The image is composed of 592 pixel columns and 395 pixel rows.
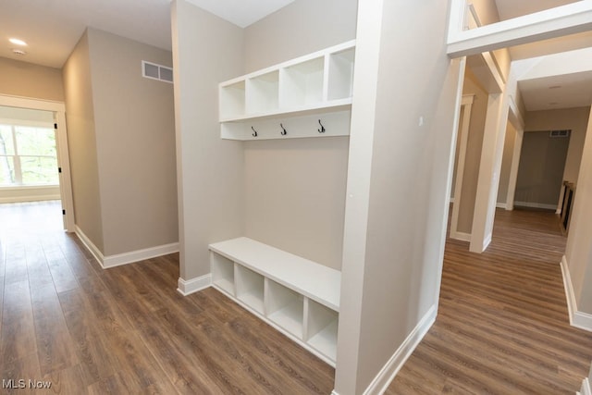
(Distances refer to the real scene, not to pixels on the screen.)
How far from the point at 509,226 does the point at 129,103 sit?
745 cm

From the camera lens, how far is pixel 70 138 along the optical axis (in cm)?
409

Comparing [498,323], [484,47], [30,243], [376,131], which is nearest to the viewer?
[376,131]

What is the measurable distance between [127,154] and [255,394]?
3041 millimetres

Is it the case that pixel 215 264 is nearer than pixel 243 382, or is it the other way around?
pixel 243 382

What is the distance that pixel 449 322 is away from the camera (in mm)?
2293

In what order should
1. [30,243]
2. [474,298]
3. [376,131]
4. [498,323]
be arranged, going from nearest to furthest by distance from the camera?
1. [376,131]
2. [498,323]
3. [474,298]
4. [30,243]

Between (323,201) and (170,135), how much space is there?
98.7 inches

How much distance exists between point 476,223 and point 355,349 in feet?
11.8

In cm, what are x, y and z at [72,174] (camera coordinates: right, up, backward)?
(-367, 38, -434)

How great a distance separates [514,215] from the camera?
707cm

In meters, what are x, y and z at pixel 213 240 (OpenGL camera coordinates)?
(-0.88, -0.45, -2.81)

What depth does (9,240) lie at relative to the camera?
407 cm

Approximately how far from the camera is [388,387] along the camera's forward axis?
5.33 ft

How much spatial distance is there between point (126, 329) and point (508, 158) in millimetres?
10244

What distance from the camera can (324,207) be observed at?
7.43 ft

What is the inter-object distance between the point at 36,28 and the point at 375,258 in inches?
168

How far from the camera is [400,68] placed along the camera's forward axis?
4.36ft

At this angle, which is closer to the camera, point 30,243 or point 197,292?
point 197,292

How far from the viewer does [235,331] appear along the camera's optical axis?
2.10 metres

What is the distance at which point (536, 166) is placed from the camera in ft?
27.7

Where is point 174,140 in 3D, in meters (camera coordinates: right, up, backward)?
(-1.69, 0.80, -3.66)

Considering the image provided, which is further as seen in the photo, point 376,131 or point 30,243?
point 30,243
